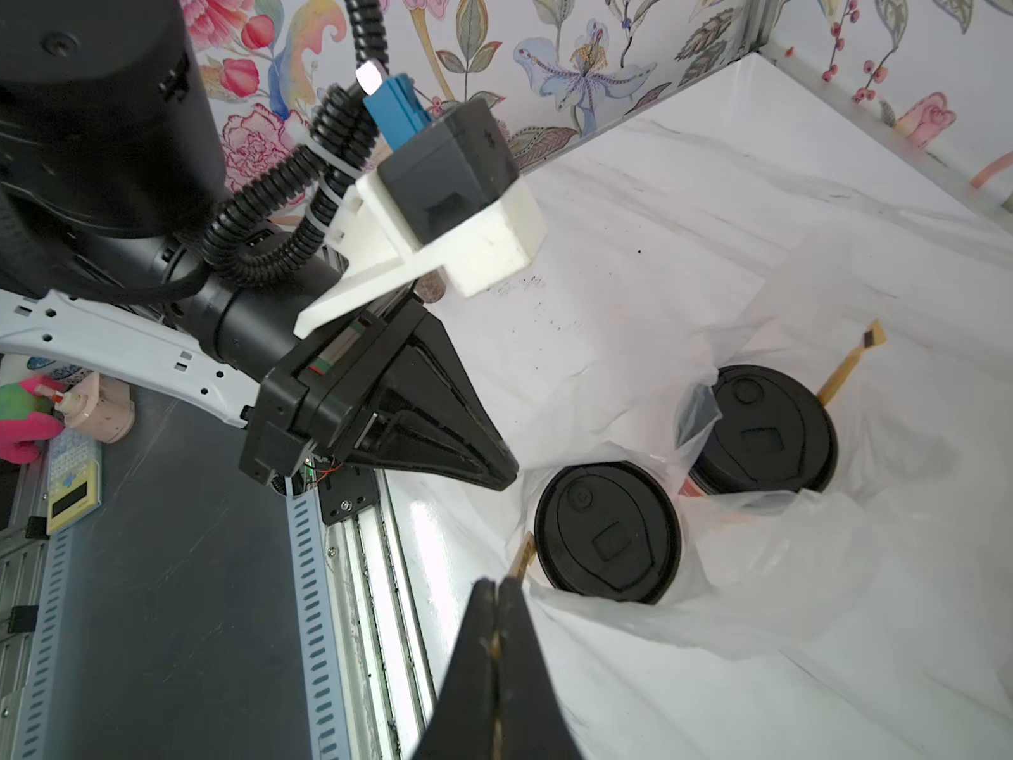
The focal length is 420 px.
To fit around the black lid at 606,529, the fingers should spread 8.4cm.
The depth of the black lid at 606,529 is 25.2cm.
